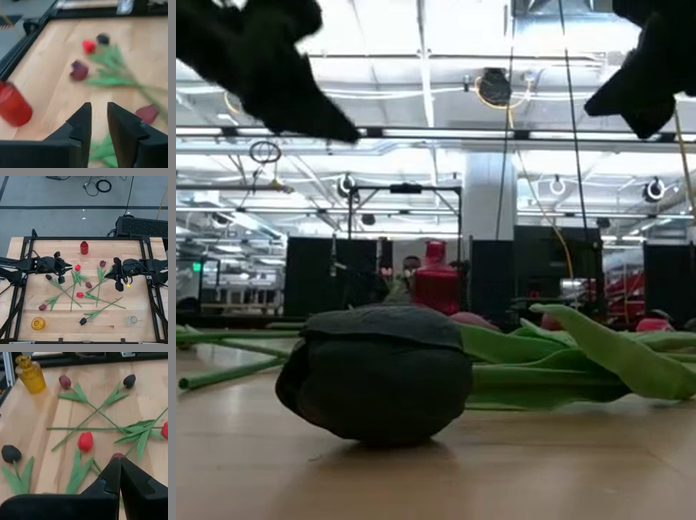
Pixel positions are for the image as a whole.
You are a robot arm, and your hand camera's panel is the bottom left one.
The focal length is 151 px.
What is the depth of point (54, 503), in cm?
3.5
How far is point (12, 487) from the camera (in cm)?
28.2
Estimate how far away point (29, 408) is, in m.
0.45
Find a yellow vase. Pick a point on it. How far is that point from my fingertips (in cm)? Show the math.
Where the fingertips would meet: at (121, 462), depth ≈ 10.9 cm
Yellow vase: at (31, 373), depth ≈ 44.9 cm
Ahead = object depth - fingertip depth = 44.9 - 10.9 = 34.0 cm
Right of the fingertips ≈ -23.6 cm
Down from the fingertips ≈ -20.9 cm
Distance = √(ahead² + right² + down²) = √(34.0² + (-23.6)² + (-20.9)²) = 46.4 cm
